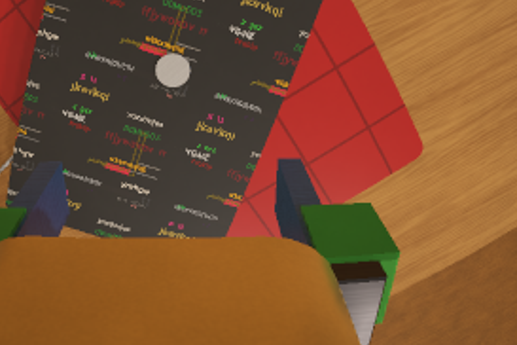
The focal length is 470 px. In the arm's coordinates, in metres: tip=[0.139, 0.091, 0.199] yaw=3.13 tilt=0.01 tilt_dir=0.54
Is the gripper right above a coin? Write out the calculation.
Coin: pixel (173, 71)
Spot straight below the gripper: (187, 58)
Error right in the picture ≈ -0.008 m
Error up in the picture ≈ -0.007 m
Picture right, in the arm's axes = (cos(yaw), sin(yaw)) = (cos(3.13), sin(3.13)) = (-1.000, 0.012)
Picture up, in the arm's axes = (-sin(yaw), cos(yaw)) = (-0.012, -1.000)
Move = error right × picture right + error up × picture up = -0.008 × (-1.000, 0.012) + (-0.007) × (-0.012, -1.000) = (0.008, 0.007) m
Goal = tip + move = (0.139, 0.091) + (0.008, 0.007) = (0.147, 0.098) m
Distance to move = √(0.008² + 0.007²) = 0.011 m
Lined up (within 0.02 m)? 0.011 < 0.02, so yes
